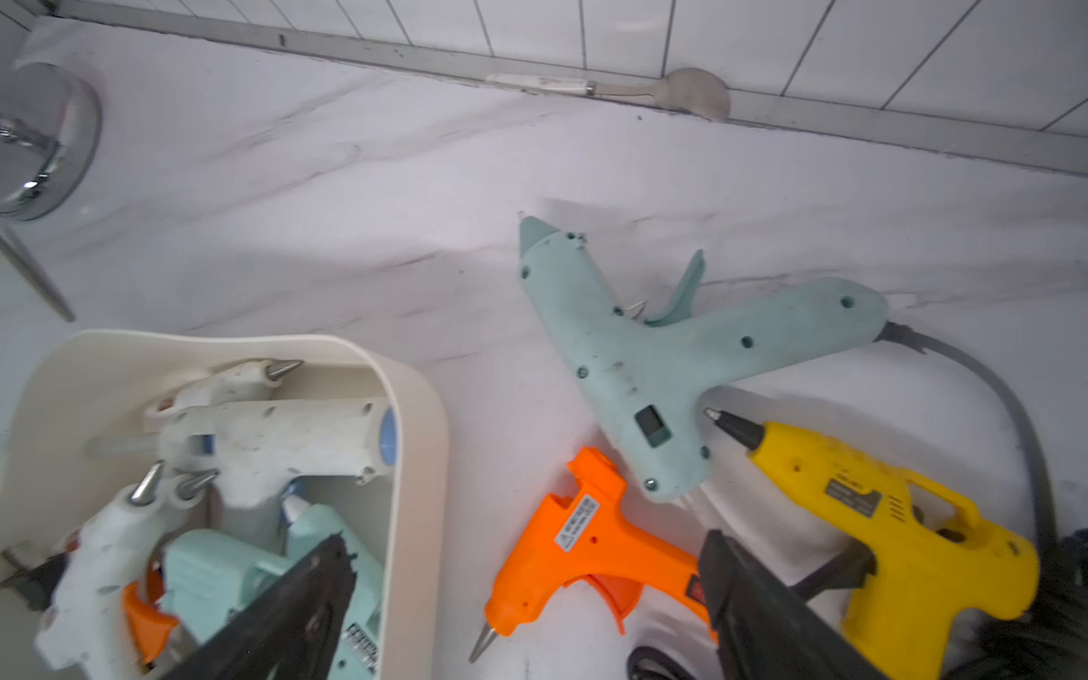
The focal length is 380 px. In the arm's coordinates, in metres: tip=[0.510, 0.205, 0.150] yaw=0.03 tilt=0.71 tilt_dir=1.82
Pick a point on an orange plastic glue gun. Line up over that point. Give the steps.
Orange plastic glue gun: pixel (588, 553)
Spot straight below the gripper: (573, 490)
Gap right in the image ≈ 0.008 m
Gap up in the image ≈ -0.027 m
Image right, in the arm's axes = (cos(yaw), sin(yaw)) = (cos(0.03), sin(0.03)) = (1.000, 0.030)
Image up, in the arm's axes = (-sin(yaw), cos(yaw)) = (-0.030, 1.000)
Move = gap right · image right + gap up · image up = 0.008 · (1.000, 0.030) + (-0.027) · (-0.030, 1.000) = (0.009, -0.027) m
Target = tip + move = (0.510, 0.205) + (0.009, -0.027) = (0.519, 0.178) m
Length of the move = √(0.009² + (-0.027)²) = 0.028 m
Lined up already (within 0.02 m)? 0.028 ≥ 0.02, so no
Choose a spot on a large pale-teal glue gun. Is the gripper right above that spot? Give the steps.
Large pale-teal glue gun: pixel (642, 359)
Spot straight below the gripper: (573, 490)
Gap right in the image ≈ 0.038 m
Gap up in the image ≈ 0.062 m
Image right, in the arm's axes = (cos(yaw), sin(yaw)) = (cos(0.03), sin(0.03)) = (1.000, 0.030)
Image up, in the arm's axes = (-sin(yaw), cos(yaw)) = (-0.030, 1.000)
Move = gap right · image right + gap up · image up = 0.038 · (1.000, 0.030) + 0.062 · (-0.030, 1.000) = (0.036, 0.063) m
Target = tip + move = (0.510, 0.205) + (0.036, 0.063) = (0.546, 0.268) m
Length of the move = √(0.036² + 0.063²) = 0.073 m
Lined up (within 0.02 m)? 0.073 ≥ 0.02, so no
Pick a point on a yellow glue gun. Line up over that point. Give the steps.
Yellow glue gun: pixel (883, 505)
Spot straight below the gripper: (573, 490)
Gap right in the image ≈ 0.140 m
Gap up in the image ≈ 0.000 m
Image right, in the arm's axes = (cos(yaw), sin(yaw)) = (cos(0.03), sin(0.03)) = (1.000, 0.030)
Image up, in the arm's axes = (-sin(yaw), cos(yaw)) = (-0.030, 1.000)
Move = gap right · image right + gap up · image up = 0.140 · (1.000, 0.030) + 0.000 · (-0.030, 1.000) = (0.140, 0.004) m
Target = tip + move = (0.510, 0.205) + (0.140, 0.004) = (0.650, 0.209) m
Length of the move = √(0.140² + 0.004²) = 0.140 m
Lined up already (within 0.02 m)? 0.140 ≥ 0.02, so no
